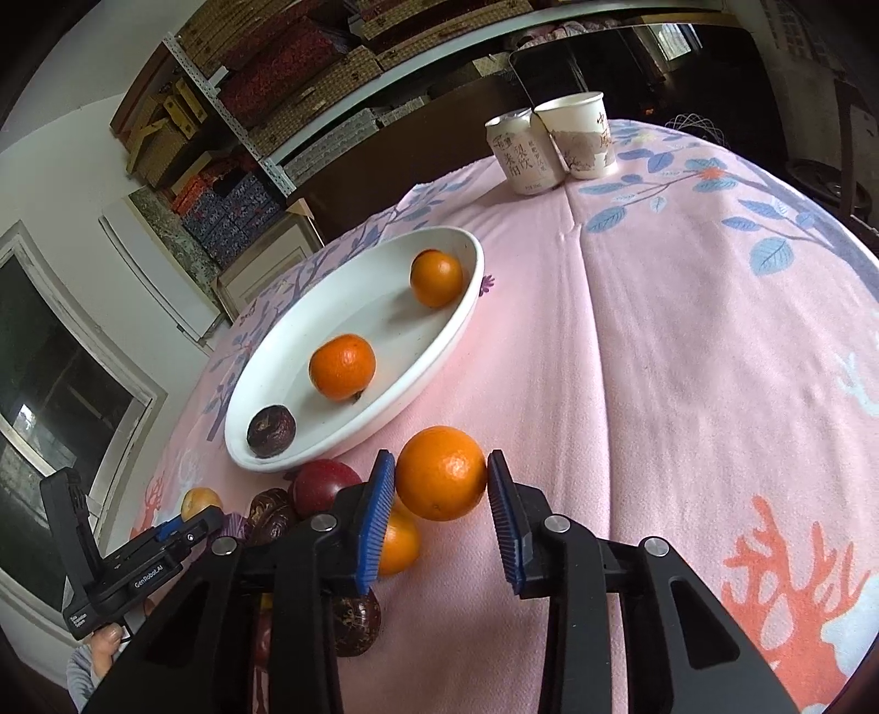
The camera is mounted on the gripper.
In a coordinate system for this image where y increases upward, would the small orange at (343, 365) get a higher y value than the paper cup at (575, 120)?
no
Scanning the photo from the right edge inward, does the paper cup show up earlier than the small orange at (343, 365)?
yes
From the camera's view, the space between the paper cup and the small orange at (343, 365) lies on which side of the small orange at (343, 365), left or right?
right
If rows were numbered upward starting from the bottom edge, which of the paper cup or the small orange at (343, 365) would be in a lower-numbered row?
the small orange
